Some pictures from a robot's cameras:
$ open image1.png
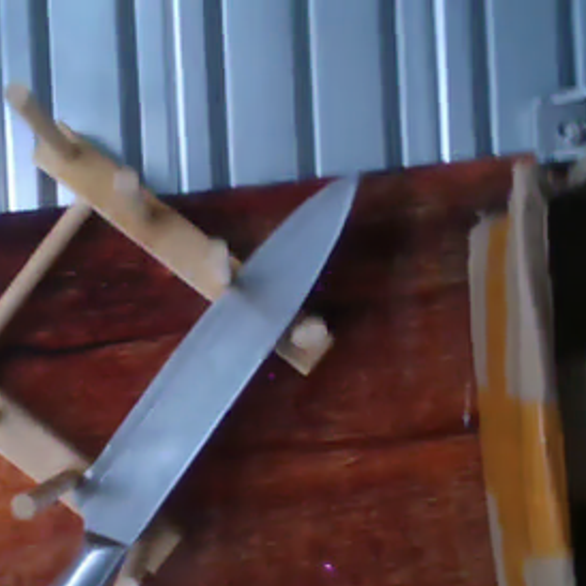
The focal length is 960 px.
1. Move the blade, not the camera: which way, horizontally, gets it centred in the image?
right
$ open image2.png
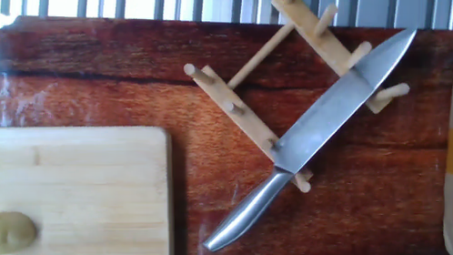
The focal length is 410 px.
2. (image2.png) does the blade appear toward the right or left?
right
